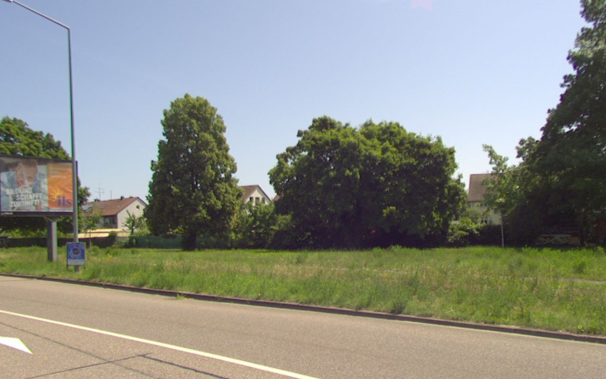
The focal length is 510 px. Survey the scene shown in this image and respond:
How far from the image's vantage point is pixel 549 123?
33843 mm

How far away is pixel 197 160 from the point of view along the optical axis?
48.2 metres

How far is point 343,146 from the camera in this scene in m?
36.4

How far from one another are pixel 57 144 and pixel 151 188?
20.0 m

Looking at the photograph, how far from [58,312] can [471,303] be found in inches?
338

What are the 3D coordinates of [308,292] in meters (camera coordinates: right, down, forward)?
(0.14, 2.38, 11.90)

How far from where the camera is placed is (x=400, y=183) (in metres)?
36.8

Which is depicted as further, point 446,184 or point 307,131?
point 307,131

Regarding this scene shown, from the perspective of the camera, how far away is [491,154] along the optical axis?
33843mm

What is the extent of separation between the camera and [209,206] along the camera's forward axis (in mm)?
47476

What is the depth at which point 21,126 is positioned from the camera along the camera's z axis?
61.3 meters

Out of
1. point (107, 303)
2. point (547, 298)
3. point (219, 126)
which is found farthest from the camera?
point (219, 126)

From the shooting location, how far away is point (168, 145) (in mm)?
49800

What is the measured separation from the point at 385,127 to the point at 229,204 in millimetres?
17533

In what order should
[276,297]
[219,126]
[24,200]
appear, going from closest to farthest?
[276,297] < [24,200] < [219,126]

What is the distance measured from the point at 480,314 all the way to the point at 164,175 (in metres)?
43.2

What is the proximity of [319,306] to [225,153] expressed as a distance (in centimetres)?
4137

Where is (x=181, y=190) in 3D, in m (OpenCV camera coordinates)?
(-11.39, 0.11, 48.01)

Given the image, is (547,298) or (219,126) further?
(219,126)

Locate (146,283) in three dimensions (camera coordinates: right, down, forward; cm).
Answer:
(-468, 272, 1514)

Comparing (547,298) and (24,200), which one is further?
(24,200)

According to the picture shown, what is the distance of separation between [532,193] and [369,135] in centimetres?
1446

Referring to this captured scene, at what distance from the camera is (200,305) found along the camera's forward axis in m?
12.1
